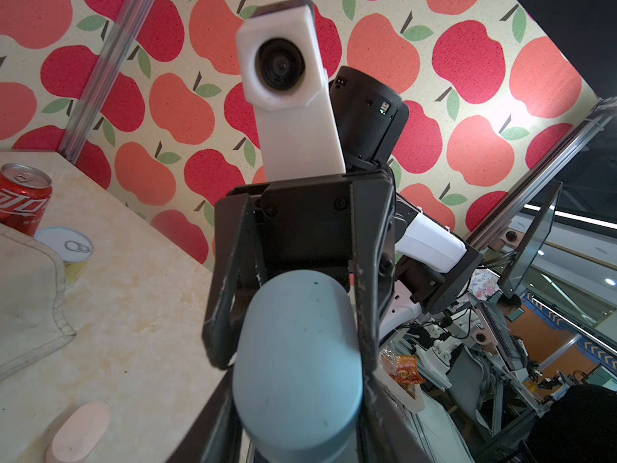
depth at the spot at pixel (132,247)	57.3 cm.
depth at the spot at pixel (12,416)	26.9 cm.
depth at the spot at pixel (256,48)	9.5 cm.
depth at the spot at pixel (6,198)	34.5 cm.
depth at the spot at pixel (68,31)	53.3 cm.
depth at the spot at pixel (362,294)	9.7 cm.
